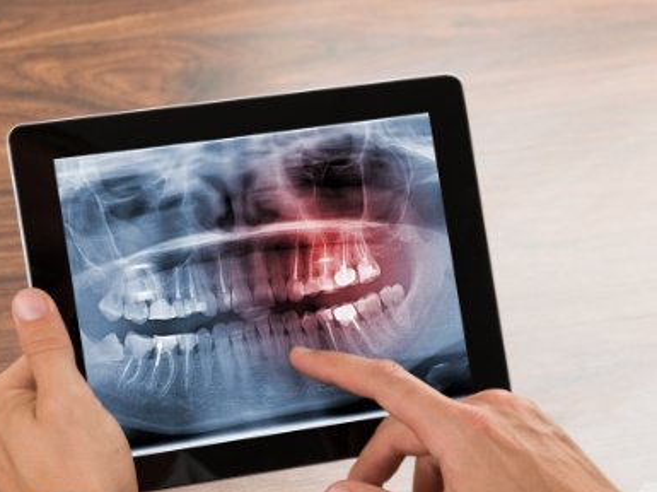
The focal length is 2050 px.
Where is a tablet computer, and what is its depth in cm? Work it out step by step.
Location: (261, 265)
Edge pixels: (33, 282), (487, 248)
Apparent span = √((487 − 33)² + (282 − 248)²) = 455 px
Real span ≈ 24.7 cm
Distance = focal length × real span / apparent span = 2050 × 24.7 / 455 = 111.3 cm
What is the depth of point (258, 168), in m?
1.115
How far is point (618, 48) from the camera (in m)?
1.414
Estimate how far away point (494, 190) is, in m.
1.310
